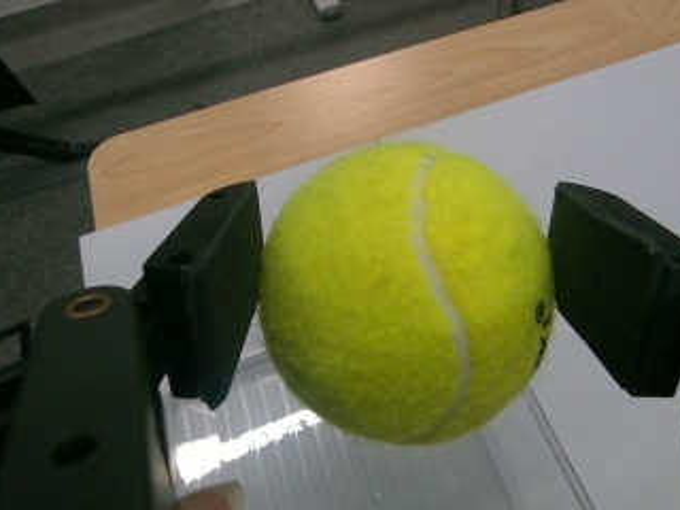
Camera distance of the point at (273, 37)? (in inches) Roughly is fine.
55 in

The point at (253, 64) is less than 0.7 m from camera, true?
no

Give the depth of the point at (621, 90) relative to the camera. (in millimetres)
320 mm

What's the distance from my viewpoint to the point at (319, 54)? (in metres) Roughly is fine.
1.34 m

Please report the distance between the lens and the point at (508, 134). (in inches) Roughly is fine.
12 in

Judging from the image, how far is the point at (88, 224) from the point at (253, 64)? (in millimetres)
621 mm

